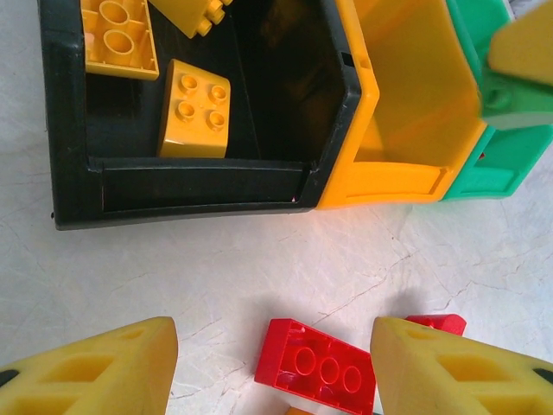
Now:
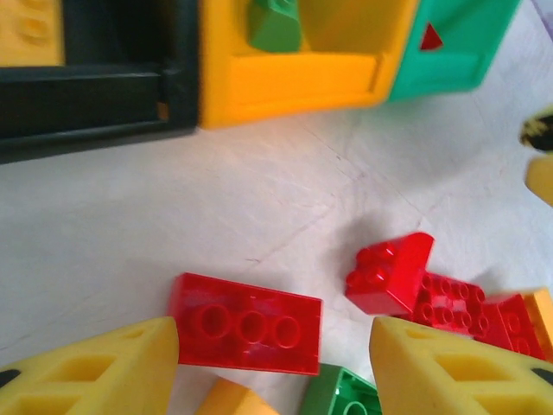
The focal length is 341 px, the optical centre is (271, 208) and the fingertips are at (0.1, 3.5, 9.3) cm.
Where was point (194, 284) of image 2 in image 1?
[295, 328]
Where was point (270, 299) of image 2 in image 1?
[343, 350]
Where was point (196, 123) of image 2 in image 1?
[314, 205]
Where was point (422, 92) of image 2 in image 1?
[466, 196]
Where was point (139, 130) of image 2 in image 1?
[276, 207]
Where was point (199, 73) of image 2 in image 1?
[330, 173]
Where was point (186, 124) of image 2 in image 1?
[308, 205]
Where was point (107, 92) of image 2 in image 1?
[268, 180]
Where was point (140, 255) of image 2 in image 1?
[248, 296]
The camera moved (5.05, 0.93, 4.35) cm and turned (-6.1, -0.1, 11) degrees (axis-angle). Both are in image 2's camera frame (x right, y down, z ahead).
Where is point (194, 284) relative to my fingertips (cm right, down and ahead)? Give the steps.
Match in image 1: (295, 328)
Lens distortion: small
Without the rotation = (295, 328) rotated by (6.1, 0.1, -11) degrees = (313, 282)
Parallax in x = 313 - 194 = 119 px
Pixels from centre = 313 - 271 = 42 px
Depth = (focal length · move right - pixels from centre · move ahead) / parallax = (341 · 5.05 - 42 · 4.35) / 119 = (1722.05 - 182.7) / 119 = 1539.35 / 119 = 12.9 cm
Right of the camera = (x - centre x) · depth / focal length = (194 - 271) · 12.9 / 341 = -2.9 cm
Down from the camera = (y - centre y) · depth / focal length = (284 - 208) · 12.9 / 341 = 2.9 cm
Offset = (right, down, depth) - fingertips = (-2.9, 2.9, 12.9) - (0.1, 3.5, 9.3) = (-3.0, -0.6, 3.6) cm
Would the fingertips close on that exact spot? no
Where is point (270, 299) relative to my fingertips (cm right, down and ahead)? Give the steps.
Match in image 1: (343, 350)
Lens distortion: small
Without the rotation = (343, 350) rotated by (6.1, 0.1, -11) degrees = (363, 294)
Parallax in x = 363 - 270 = 93 px
Pixels from centre = 363 - 271 = 92 px
Depth = (focal length · move right - pixels from centre · move ahead) / parallax = (341 · 5.05 - 92 · 4.35) / 93 = (1722.05 - 400.2) / 93 = 1321.85 / 93 = 14.2 cm
Right of the camera = (x - centre x) · depth / focal length = (270 - 271) · 14.2 / 341 = 0.0 cm
Down from the camera = (y - centre y) · depth / focal length = (299 - 208) · 14.2 / 341 = 3.8 cm
Offset = (right, down, depth) - fingertips = (0.0, 3.8, 14.2) - (0.1, 3.5, 9.3) = (-0.1, 0.3, 4.9) cm
Would the fingertips close on that exact spot? no
